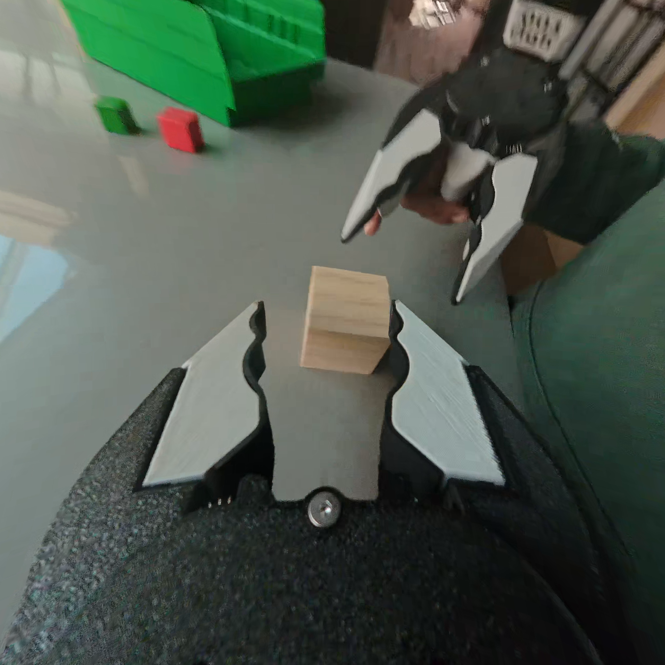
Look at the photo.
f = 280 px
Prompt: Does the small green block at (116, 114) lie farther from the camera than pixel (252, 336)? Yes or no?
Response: yes

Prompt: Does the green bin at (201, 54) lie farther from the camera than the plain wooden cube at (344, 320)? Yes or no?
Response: yes

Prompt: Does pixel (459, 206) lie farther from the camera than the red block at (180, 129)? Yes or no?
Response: no

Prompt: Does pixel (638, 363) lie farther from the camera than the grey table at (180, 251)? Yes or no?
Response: no

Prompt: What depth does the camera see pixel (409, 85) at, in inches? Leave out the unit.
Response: 22.9

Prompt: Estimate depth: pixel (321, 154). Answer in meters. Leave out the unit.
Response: 0.367

